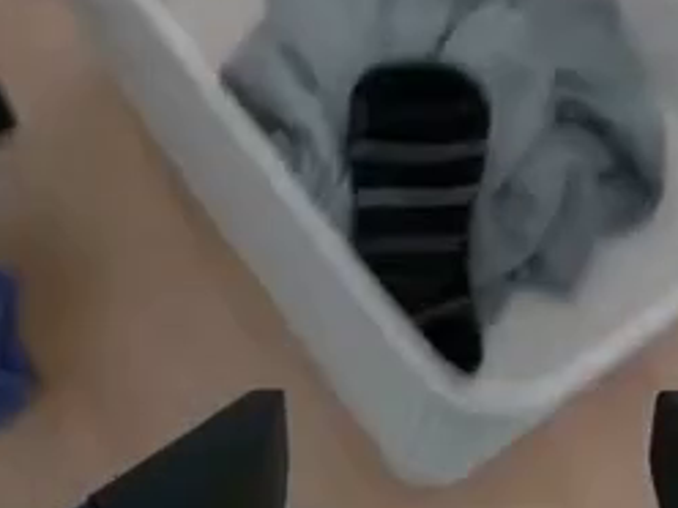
point column 110, row 47 range from camera ... 47 cm
point column 110, row 47–point column 621, row 389 distance ... 32 cm
closest between point column 485, row 127 and point column 151, row 236 ... point column 485, row 127
viewer distance to point column 362, row 435 ... 45 cm
point column 621, row 389 distance from lens ... 46 cm
estimated 3D distance, point column 362, row 435 to point column 485, row 127 ... 16 cm
